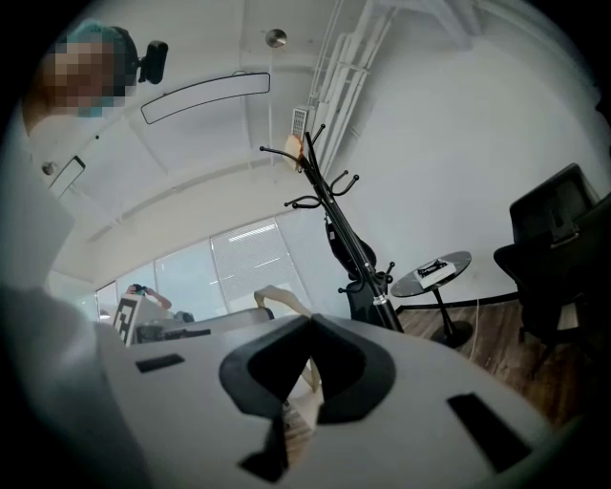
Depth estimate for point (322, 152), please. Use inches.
approx. 77.8 in
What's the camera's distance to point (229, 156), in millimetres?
approx. 2039 mm
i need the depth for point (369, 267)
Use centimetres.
approx. 42.4 cm
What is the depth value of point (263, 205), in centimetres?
approx. 229.2 cm
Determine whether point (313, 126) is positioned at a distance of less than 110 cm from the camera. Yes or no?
no
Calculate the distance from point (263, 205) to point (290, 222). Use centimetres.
approx. 53.0 cm
